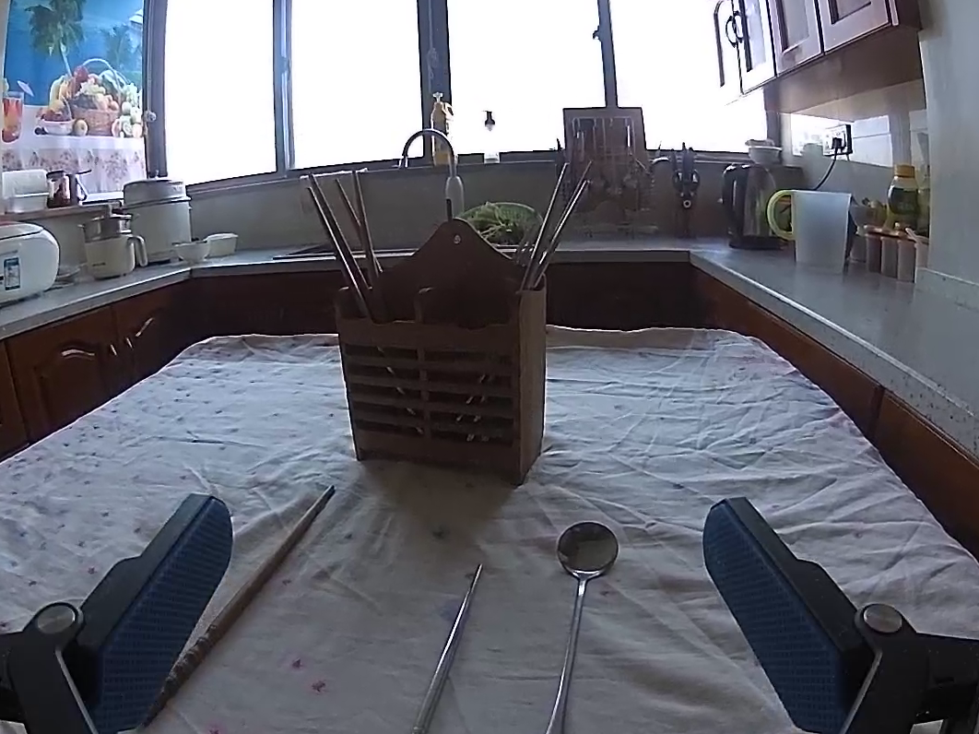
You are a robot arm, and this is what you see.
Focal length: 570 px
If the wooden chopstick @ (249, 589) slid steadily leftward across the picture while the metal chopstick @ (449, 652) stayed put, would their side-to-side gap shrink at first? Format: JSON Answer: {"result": "no"}
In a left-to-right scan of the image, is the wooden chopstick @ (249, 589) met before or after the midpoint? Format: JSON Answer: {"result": "before"}
